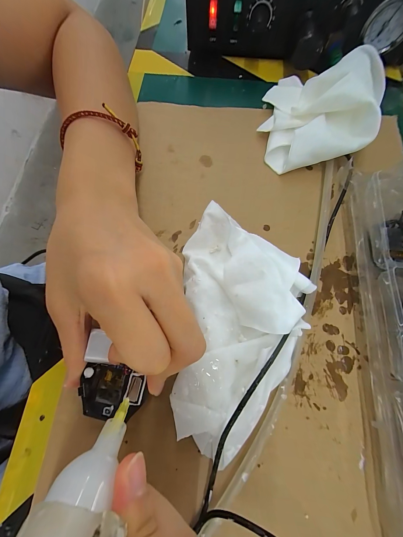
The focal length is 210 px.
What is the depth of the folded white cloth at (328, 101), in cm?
18.7
